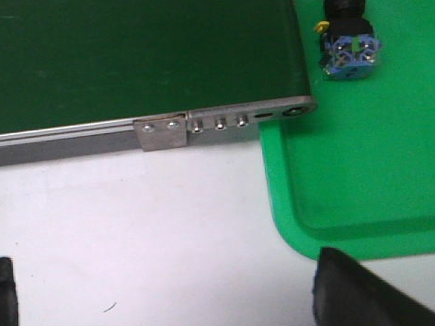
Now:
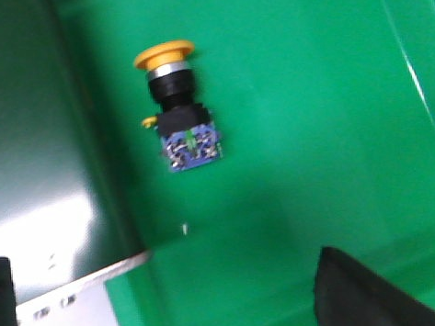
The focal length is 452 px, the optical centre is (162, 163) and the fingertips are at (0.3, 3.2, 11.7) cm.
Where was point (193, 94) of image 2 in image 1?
[363, 14]
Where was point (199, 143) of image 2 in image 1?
[361, 50]
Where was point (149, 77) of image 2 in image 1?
out of view
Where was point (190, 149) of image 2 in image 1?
[354, 52]
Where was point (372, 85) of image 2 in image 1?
out of view
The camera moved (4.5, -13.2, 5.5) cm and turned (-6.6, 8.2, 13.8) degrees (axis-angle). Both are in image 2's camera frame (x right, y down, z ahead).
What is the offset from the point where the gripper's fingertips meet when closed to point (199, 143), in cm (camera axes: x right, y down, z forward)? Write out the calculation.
Match in image 1: (361, 50)
Lens distortion: small
Without the rotation = (361, 50) rotated by (6.6, -8.2, -13.8) degrees = (257, -37)
Shift in y = -37 − 143 = -180 px
Pixels from centre = -37 − 163 = -200 px
Depth = (focal length × move down − pixels from centre × move ahead) / shift = (452 × (-13.2) − (-200) × 5.5) / (-180) = (-5966.4 − (-1100)) / (-180) = -4866.4 / (-180) = 27.0 cm
Right of the camera = (x − centre x) × depth / focal length = (199 − 162) × 27.0 / 452 = 2.2 cm
Down from the camera = (y − centre y) × depth / focal length = (143 − 163) × 27.0 / 452 = -1.2 cm
Offset = (right, down, depth) − fingertips = (2.2, -1.2, 27.0) − (0.3, 3.2, 11.7) = (1.9, -4.4, 15.3) cm
Would the fingertips close on that exact spot? no
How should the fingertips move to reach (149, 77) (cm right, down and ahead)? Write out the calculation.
Match in image 1: out of view, so can't triangulate
Depth ≈ 27.4 cm
Right of the camera = (x − centre x) × depth / focal length = (149 − 162) × 27.4 / 452 = -0.8 cm
Down from the camera = (y − centre y) × depth / focal length = (77 − 163) × 27.4 / 452 = -5.2 cm
Offset = (right, down, depth) − fingertips = (-0.8, -5.2, 27.4) − (0.3, 3.2, 11.7) = (-1.1, -8.4, 15.7) cm
Would the fingertips close on that exact spot? no
